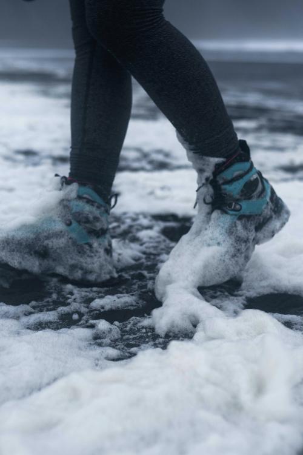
gripper aperture needed for the foam-covered boot @ x=223, y=223, in metres?
roughly 0.12 m
What is the maximum extent of the foam-covered boot @ x=223, y=223, in metres?
roughly 0.27 m
